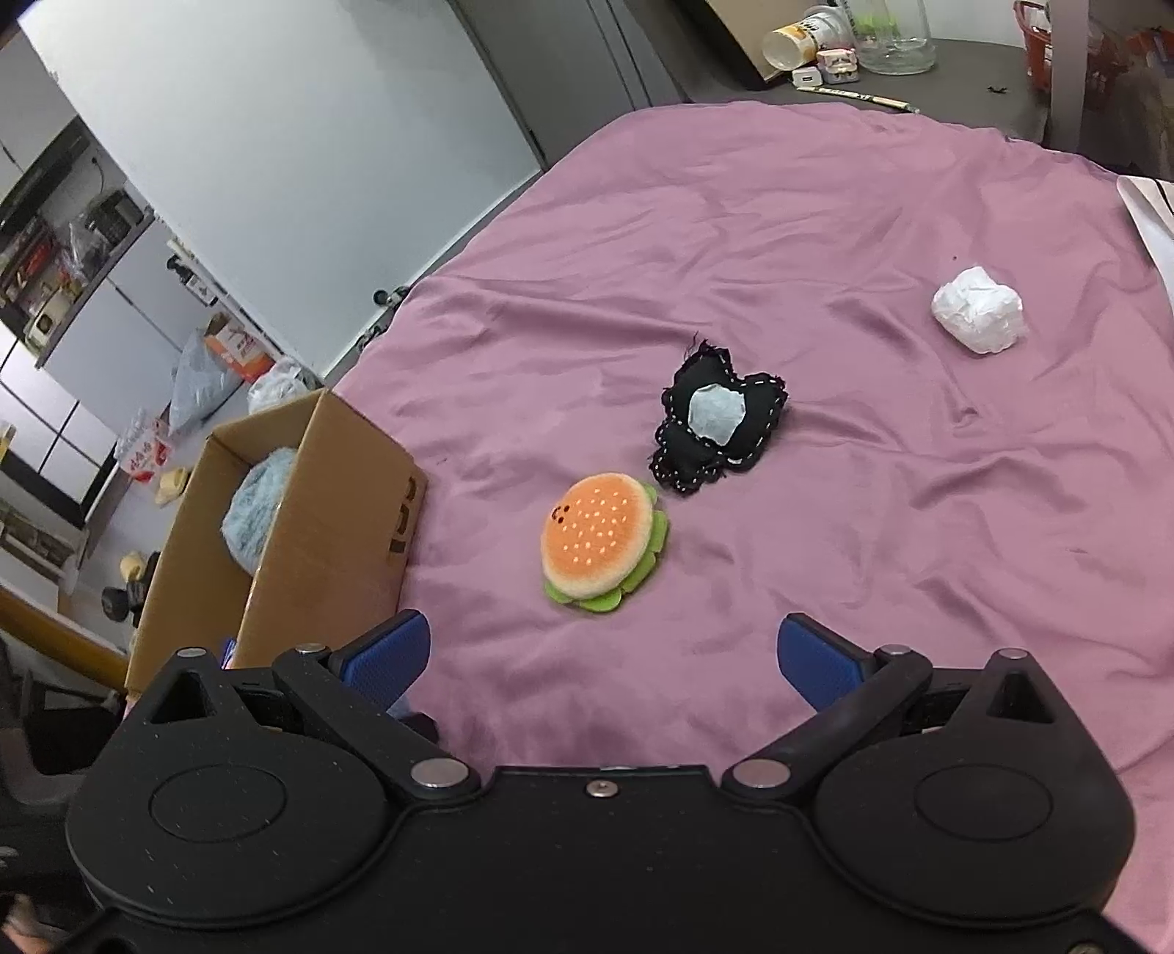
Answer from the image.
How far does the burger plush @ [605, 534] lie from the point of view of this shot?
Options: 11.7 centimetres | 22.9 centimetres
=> 22.9 centimetres
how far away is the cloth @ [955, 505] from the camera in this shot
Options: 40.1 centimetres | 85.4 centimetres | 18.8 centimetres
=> 18.8 centimetres
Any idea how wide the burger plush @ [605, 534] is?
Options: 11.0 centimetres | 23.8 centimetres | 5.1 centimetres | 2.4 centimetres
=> 5.1 centimetres
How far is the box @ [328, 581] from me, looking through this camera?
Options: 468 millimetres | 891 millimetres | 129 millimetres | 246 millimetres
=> 246 millimetres
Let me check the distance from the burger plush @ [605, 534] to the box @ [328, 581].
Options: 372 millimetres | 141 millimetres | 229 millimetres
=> 141 millimetres
